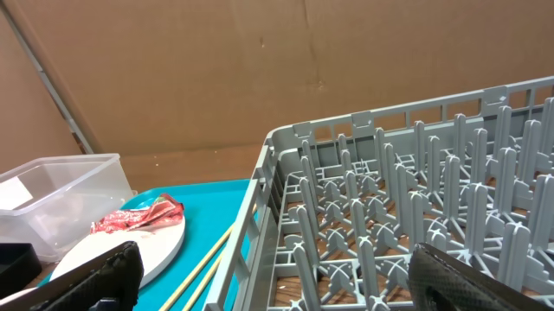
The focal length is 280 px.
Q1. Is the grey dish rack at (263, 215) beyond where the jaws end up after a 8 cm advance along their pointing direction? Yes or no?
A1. yes

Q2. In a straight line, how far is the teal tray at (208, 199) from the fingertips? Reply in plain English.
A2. From the fingertips, the distance to the teal tray at (208, 199) comes to 43.4 cm.

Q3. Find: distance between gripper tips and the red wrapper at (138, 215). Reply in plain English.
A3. The Euclidean distance from the gripper fingertips to the red wrapper at (138, 215) is 41.0 cm.

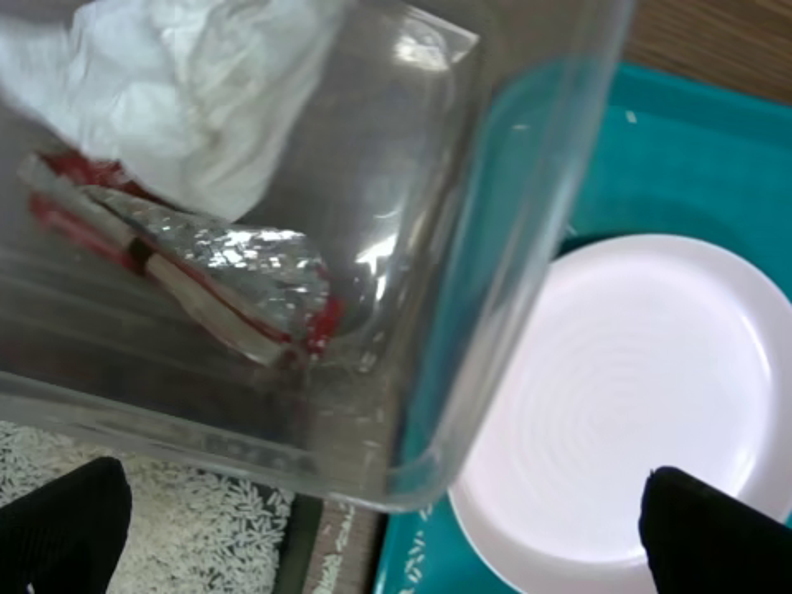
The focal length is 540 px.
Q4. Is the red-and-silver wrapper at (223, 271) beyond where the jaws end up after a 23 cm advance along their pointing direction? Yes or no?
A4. no

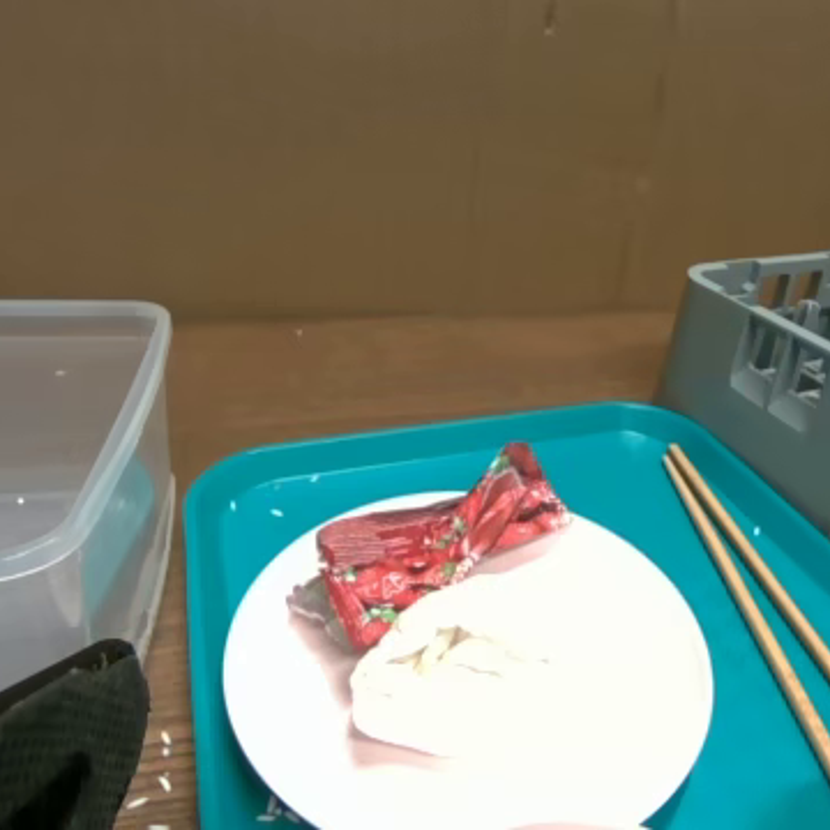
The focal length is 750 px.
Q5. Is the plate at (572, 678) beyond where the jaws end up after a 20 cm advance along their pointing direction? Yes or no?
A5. no

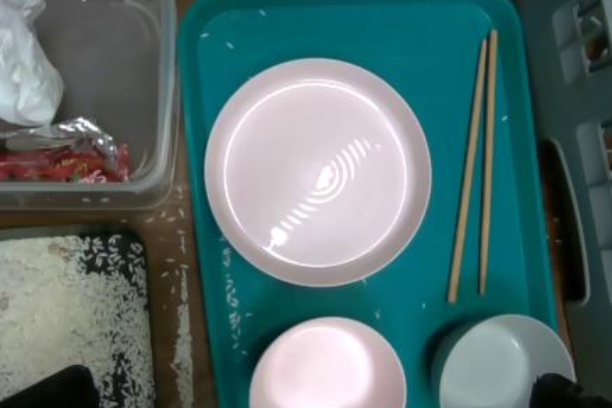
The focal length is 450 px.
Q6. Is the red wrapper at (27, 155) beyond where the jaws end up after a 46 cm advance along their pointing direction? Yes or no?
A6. no

